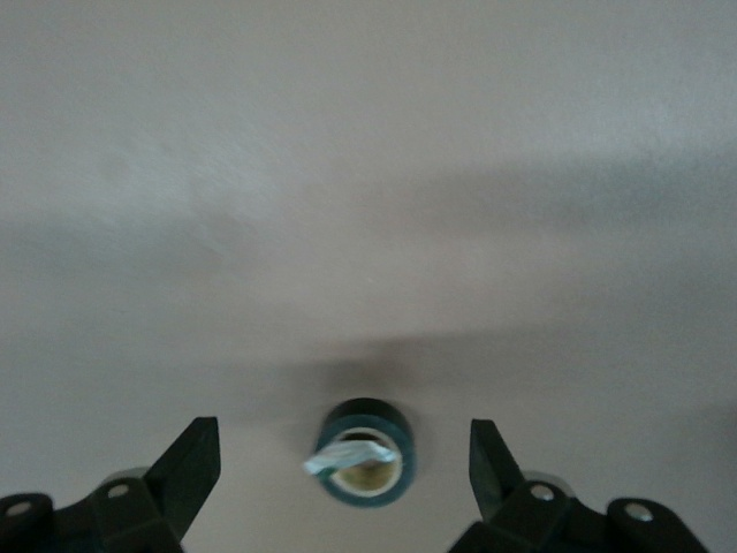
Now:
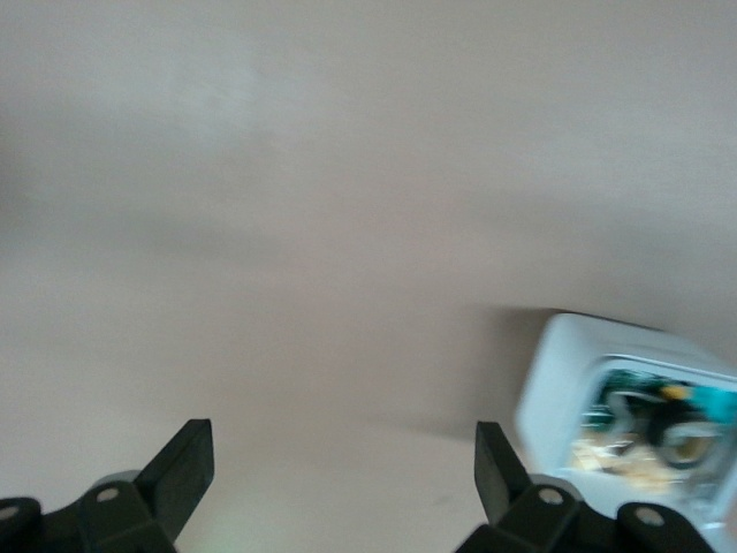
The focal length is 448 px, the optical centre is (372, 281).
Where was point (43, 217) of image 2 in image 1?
out of view
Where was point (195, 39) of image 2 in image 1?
[49, 48]
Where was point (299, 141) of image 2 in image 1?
[294, 183]
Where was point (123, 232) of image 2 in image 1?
[23, 430]
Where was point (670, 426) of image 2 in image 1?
out of view
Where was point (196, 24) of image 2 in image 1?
[42, 18]
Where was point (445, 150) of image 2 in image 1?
[587, 121]
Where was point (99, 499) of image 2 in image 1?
on the gripper
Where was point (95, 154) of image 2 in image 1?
out of view
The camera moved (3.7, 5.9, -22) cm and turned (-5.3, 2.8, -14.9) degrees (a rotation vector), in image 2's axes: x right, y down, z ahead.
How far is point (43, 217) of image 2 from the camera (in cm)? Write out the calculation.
Same point in image 1: out of view, so can't triangulate
Estimated depth ~ 46.9 cm
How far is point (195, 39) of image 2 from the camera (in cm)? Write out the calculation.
Same point in image 1: (49, 48)
Lens distortion: small
Without the rotation = (49, 48) rotated by (5.3, -2.8, 14.9) degrees = (77, -105)
Disparity in y = -105 - 39 = -144 px
Pixels from centre = -105 - 281 = -386 px
Depth = (focal length * move down - pixels from centre * move ahead) / disparity = (448 * 5.9 - (-386) * (-22)) / (-144) = (2643.2 - 8492) / (-144) = -5848.8 / (-144) = 40.6 cm
